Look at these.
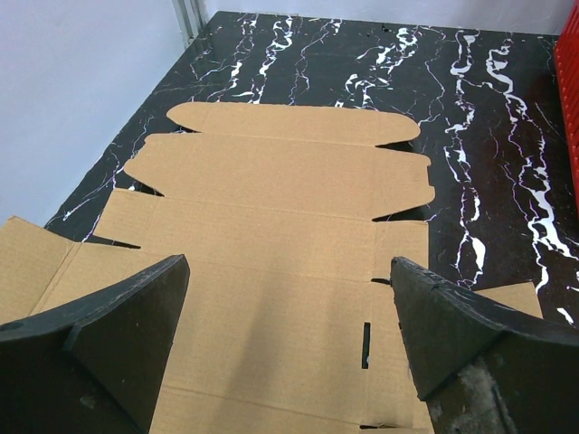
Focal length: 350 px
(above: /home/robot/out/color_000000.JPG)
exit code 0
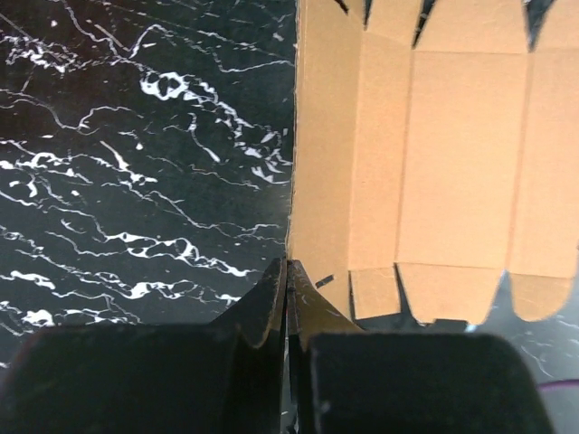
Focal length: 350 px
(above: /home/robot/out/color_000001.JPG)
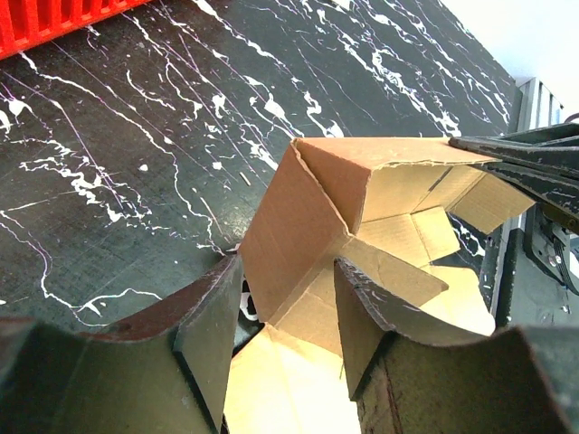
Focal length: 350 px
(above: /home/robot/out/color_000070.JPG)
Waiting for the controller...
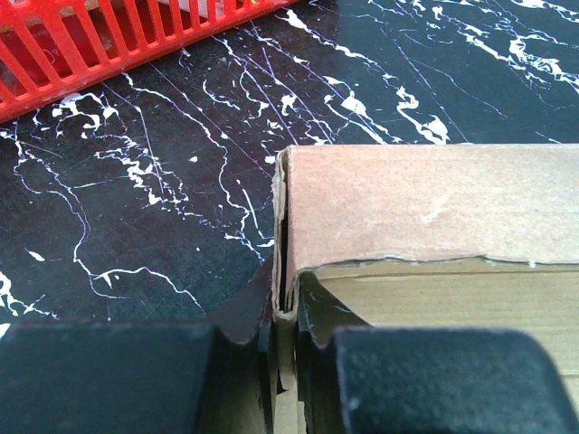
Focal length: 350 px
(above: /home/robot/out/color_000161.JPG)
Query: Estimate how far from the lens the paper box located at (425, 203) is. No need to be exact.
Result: Relative to the camera, the paper box located at (425, 203) sits at a depth of 3 inches.
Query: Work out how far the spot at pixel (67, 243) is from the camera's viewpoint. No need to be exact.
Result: Looking through the camera, the spot at pixel (67, 243) is about 8 inches away.
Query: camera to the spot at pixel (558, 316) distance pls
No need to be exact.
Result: From the viewpoint of this photo, the spot at pixel (558, 316) is 7 inches away.
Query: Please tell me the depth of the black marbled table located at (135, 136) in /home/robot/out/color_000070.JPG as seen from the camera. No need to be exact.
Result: The black marbled table located at (135, 136) in /home/robot/out/color_000070.JPG is at a depth of 9 inches.
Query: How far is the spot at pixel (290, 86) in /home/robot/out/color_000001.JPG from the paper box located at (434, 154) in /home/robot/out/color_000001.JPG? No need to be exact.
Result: Between the spot at pixel (290, 86) in /home/robot/out/color_000001.JPG and the paper box located at (434, 154) in /home/robot/out/color_000001.JPG, the distance is 5 inches.
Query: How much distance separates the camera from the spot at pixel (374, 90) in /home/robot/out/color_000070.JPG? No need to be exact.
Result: The distance between the lens and the spot at pixel (374, 90) in /home/robot/out/color_000070.JPG is 15 inches.
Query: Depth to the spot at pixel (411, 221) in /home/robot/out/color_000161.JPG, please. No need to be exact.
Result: The depth of the spot at pixel (411, 221) in /home/robot/out/color_000161.JPG is 3 inches.
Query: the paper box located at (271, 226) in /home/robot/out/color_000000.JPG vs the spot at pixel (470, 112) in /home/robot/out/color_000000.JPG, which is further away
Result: Out of the paper box located at (271, 226) in /home/robot/out/color_000000.JPG and the spot at pixel (470, 112) in /home/robot/out/color_000000.JPG, the one further from the camera is the spot at pixel (470, 112) in /home/robot/out/color_000000.JPG.
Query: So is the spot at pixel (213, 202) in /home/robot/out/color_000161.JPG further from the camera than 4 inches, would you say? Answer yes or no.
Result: yes
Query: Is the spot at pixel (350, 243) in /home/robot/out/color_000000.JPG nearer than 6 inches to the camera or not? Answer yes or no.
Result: no
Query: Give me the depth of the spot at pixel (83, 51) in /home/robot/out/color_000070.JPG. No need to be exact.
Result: The picture puts the spot at pixel (83, 51) in /home/robot/out/color_000070.JPG at a depth of 9 inches.
